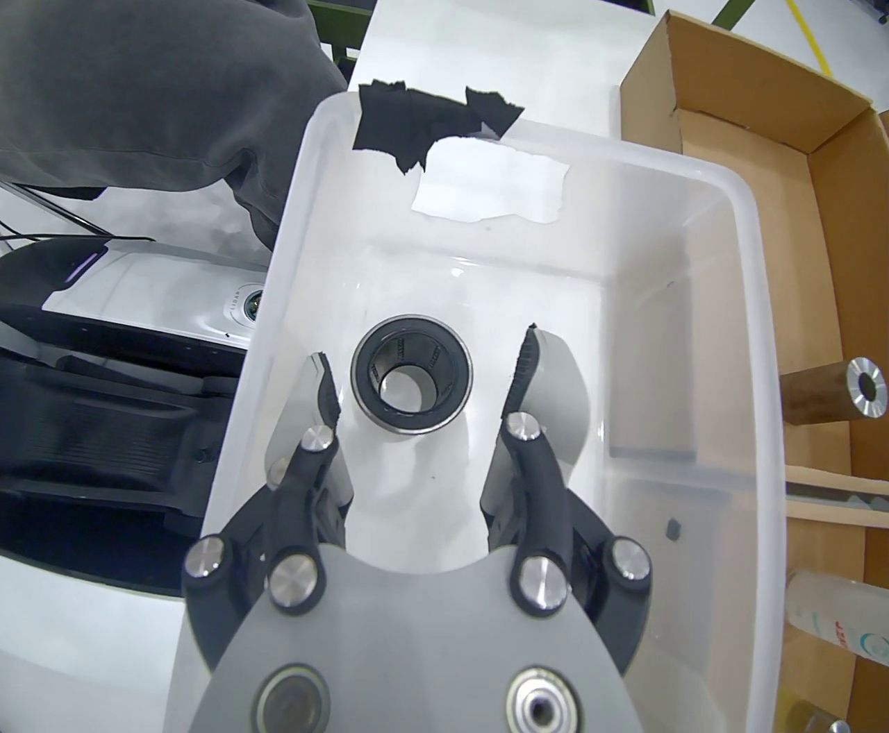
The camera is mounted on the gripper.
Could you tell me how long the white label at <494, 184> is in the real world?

70 mm.

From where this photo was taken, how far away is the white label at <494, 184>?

165 mm.

